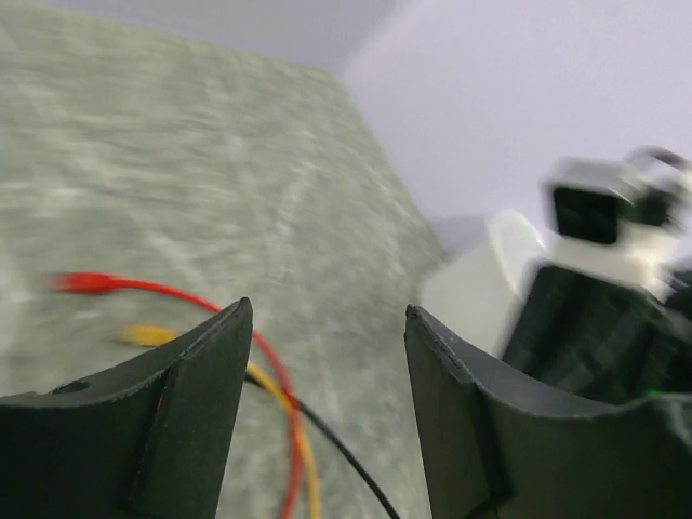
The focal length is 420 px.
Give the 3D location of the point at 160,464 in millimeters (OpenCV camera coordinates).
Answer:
(-34, 37, 78)

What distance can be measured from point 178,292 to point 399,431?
0.907ft

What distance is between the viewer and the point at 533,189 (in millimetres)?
706

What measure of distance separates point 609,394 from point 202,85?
499 millimetres

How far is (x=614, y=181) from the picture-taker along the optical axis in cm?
21.1

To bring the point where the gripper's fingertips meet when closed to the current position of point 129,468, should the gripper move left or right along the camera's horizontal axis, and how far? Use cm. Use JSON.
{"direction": "left", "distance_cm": 2.8}

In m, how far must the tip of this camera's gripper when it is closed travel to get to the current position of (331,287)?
0.343

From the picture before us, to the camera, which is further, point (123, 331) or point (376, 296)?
point (376, 296)

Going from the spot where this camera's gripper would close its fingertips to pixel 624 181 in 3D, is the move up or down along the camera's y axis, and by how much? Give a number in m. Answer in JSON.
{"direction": "up", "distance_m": 0.058}

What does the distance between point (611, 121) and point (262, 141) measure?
517 mm

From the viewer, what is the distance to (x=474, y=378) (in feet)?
0.272

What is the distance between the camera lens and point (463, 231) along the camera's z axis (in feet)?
2.561

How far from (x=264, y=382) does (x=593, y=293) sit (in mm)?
255

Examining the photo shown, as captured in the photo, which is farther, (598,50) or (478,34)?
(478,34)

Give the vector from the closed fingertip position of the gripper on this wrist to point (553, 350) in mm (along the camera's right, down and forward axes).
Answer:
(114, 28, 68)

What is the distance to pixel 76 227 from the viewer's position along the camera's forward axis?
30.9cm

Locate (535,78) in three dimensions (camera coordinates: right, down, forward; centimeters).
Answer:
(30.3, -29.1, 66.4)

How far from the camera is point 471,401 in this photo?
0.075 meters

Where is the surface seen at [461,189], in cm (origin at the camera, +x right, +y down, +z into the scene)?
(21.1, -13.1, 76.4)

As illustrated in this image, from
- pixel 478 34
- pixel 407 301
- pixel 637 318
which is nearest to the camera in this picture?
pixel 637 318

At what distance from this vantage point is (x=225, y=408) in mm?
118

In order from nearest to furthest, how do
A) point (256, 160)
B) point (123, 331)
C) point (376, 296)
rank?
point (123, 331), point (256, 160), point (376, 296)

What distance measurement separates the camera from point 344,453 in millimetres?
386

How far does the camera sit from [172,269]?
351mm

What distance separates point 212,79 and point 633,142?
0.602 metres

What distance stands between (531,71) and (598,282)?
1.860 ft

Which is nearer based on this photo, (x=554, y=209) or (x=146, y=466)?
(x=146, y=466)
